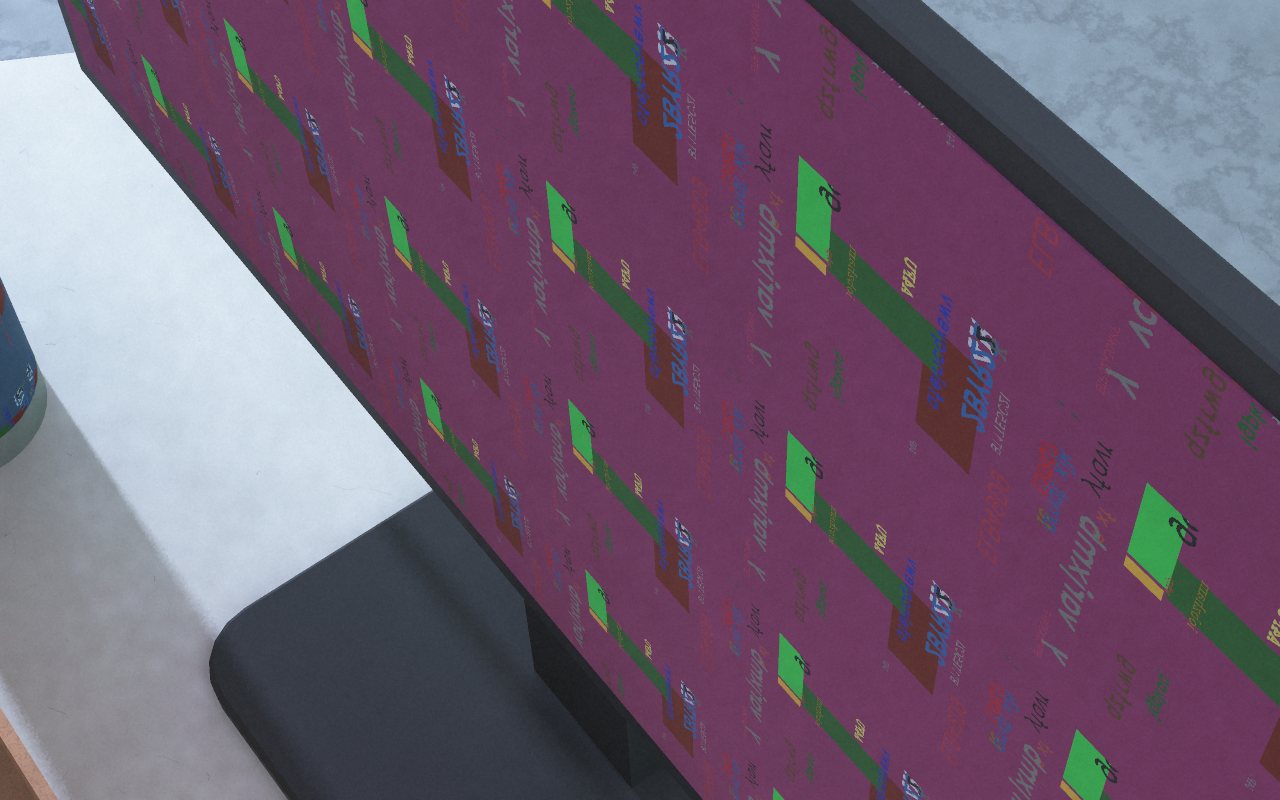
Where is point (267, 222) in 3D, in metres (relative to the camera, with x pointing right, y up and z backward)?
(-0.115, 0.055, -0.694)

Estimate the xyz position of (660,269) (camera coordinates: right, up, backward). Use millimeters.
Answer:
(4, 26, -443)

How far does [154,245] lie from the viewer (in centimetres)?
88.2

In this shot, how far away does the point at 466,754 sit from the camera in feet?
2.432

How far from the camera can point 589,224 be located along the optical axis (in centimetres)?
46.3

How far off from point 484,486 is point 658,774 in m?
0.143

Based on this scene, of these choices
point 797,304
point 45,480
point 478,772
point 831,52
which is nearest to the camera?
point 831,52

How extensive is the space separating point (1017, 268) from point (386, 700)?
1.525 feet

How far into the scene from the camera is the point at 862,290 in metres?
0.373

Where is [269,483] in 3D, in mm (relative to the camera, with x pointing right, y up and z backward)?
(-135, -30, -816)

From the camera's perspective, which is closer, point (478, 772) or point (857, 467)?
point (857, 467)

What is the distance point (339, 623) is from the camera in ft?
2.529

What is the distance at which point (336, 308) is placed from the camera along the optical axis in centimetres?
67.9

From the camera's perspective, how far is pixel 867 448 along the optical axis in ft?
1.331

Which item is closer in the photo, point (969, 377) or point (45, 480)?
point (969, 377)

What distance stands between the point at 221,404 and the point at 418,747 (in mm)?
169

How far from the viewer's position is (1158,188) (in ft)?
5.490

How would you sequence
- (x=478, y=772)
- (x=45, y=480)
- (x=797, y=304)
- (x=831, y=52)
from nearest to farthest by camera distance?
(x=831, y=52) → (x=797, y=304) → (x=478, y=772) → (x=45, y=480)

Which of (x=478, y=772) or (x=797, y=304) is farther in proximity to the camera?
(x=478, y=772)

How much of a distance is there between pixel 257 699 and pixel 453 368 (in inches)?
7.91

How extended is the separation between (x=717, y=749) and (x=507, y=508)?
3.81 inches

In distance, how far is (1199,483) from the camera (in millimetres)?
316
